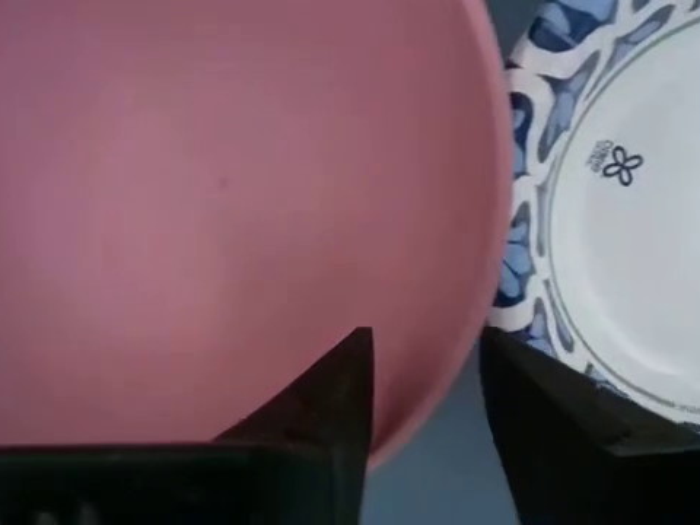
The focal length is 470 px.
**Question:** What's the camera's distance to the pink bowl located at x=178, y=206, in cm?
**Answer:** 15.2 centimeters

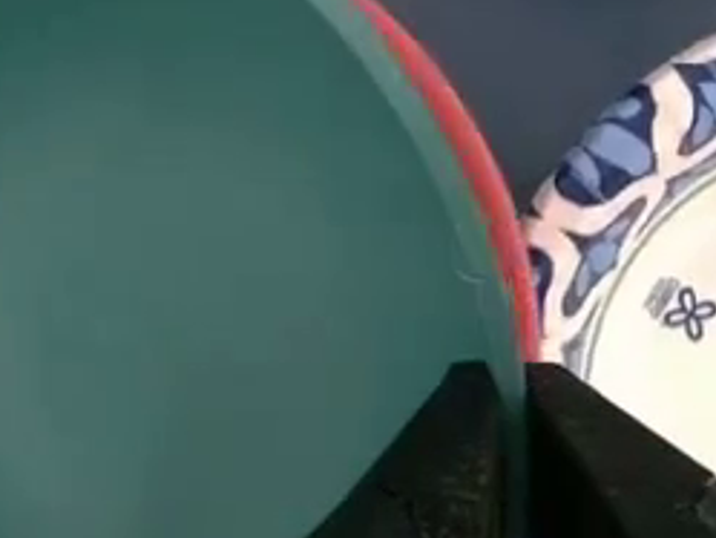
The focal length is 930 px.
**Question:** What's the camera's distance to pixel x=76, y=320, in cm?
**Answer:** 15.6 centimeters

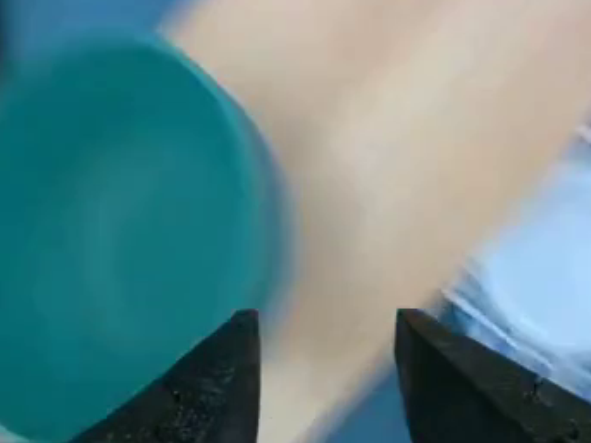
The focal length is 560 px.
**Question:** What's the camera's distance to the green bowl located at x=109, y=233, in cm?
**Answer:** 27.2 centimeters

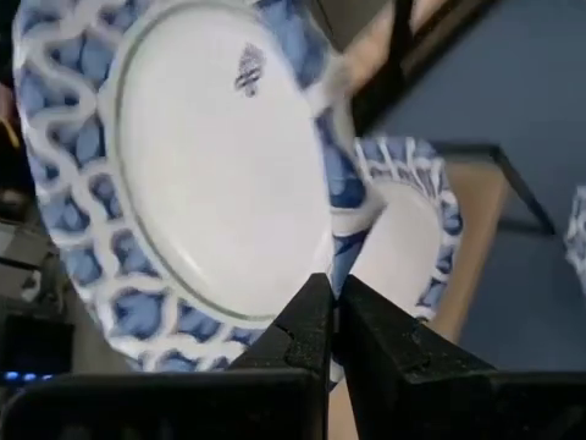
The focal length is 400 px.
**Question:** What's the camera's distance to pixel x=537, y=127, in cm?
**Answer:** 43.5 centimeters

